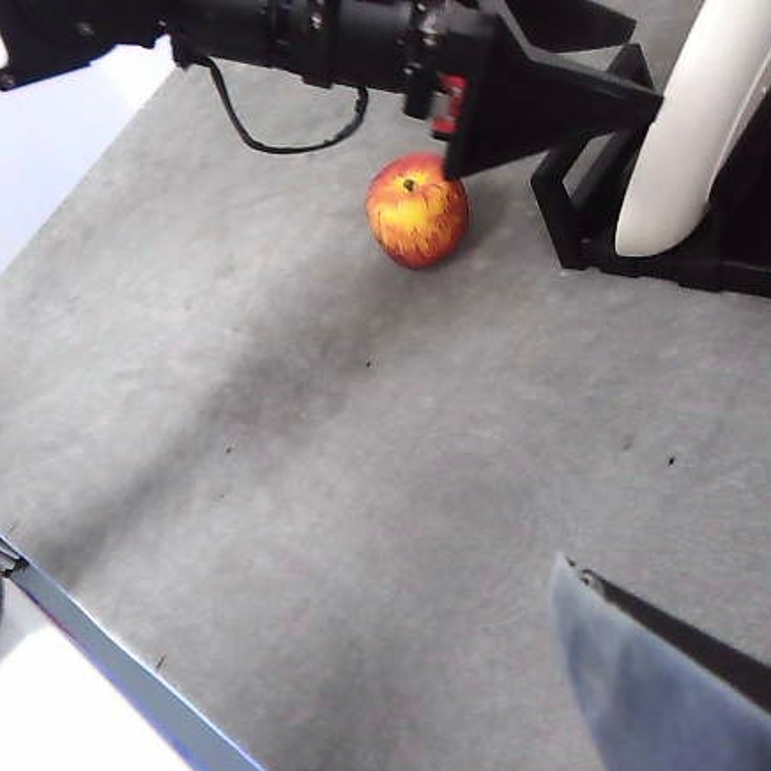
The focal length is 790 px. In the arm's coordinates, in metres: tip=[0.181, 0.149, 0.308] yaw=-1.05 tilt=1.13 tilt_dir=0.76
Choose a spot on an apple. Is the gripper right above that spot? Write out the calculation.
Apple: pixel (418, 213)
Going straight down, the gripper lands: below the picture
Offset right in the picture: about -0.014 m
Offset up in the picture: about 0.390 m
Picture right, in the arm's axes = (cos(yaw), sin(yaw)) = (cos(-1.05), sin(-1.05)) = (0.498, -0.867)
Picture up, in the arm's axes = (-sin(yaw), cos(yaw)) = (0.867, 0.498)
Move = offset right * picture right + offset up * picture up = -0.014 * (0.498, -0.867) + 0.390 * (0.867, 0.498) = (0.331, 0.206) m
Goal = tip + move = (0.181, 0.149) + (0.331, 0.206) = (0.512, 0.355) m
Distance to move = sqrt(0.331^2 + 0.206^2) = 0.390 m
Lined up (within 0.02 m)? 0.390 >= 0.02, so no
